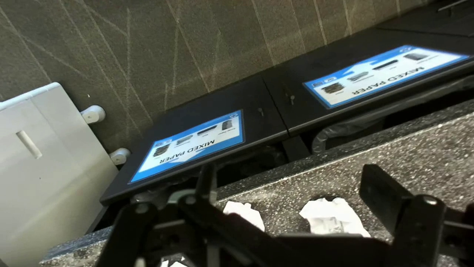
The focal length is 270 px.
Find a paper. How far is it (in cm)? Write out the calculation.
Pixel: (331, 216)
Edge pixels: (300, 214), (359, 217)
Apparent size = sqrt((359 - 300)**2 + (217 - 214)**2) = 59 px
Real size ~ 8.2 cm
Depth = focal length * real size / apparent size = 270 * 8.2 / 59 = 37.5 cm
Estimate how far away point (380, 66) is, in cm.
66.1
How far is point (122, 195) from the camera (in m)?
0.607
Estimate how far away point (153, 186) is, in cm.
60.7
